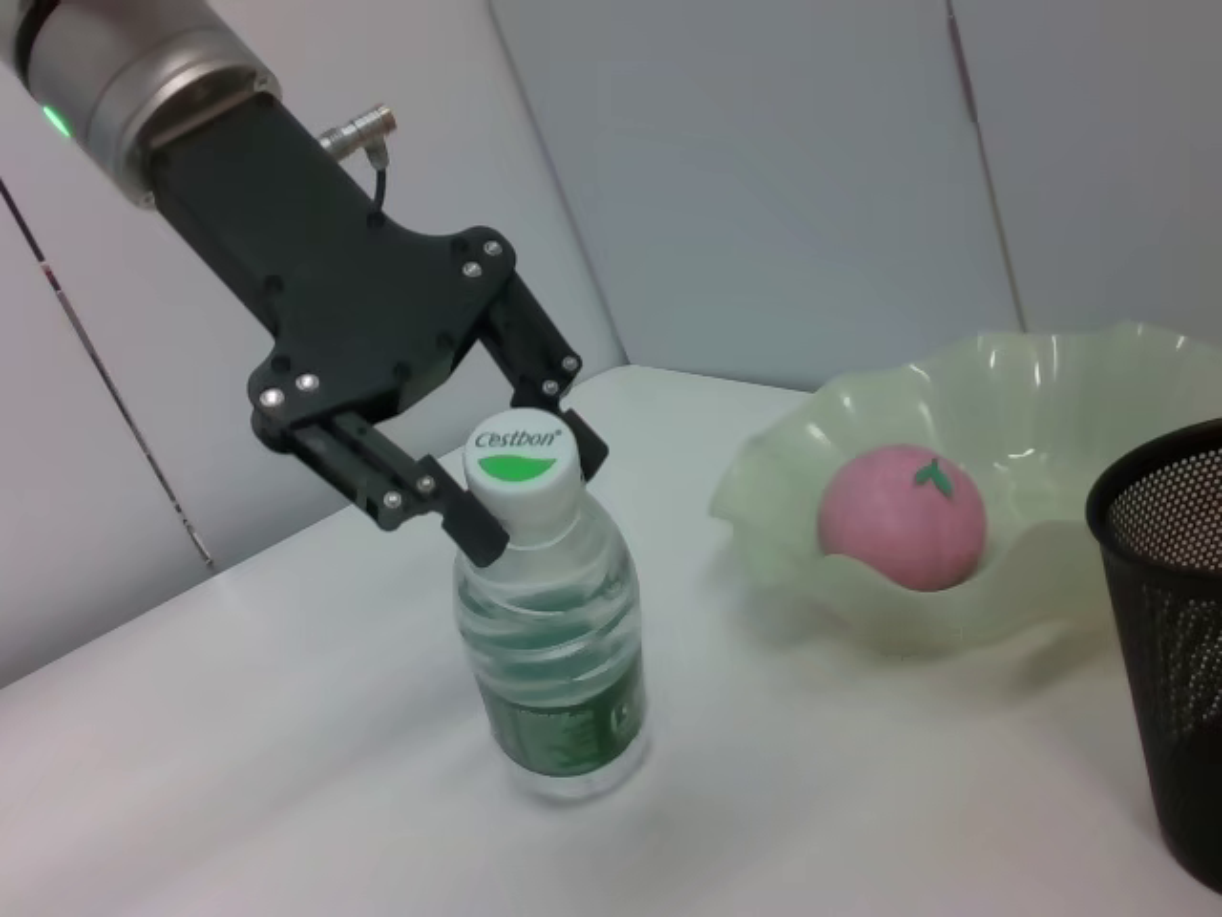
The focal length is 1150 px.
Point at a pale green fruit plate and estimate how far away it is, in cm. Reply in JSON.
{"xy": [993, 365], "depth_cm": 55.0}
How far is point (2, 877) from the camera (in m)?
0.529
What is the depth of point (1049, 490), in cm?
51.9
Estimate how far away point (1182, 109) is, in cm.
45.5
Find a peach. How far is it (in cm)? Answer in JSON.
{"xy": [902, 518], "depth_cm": 45.1}
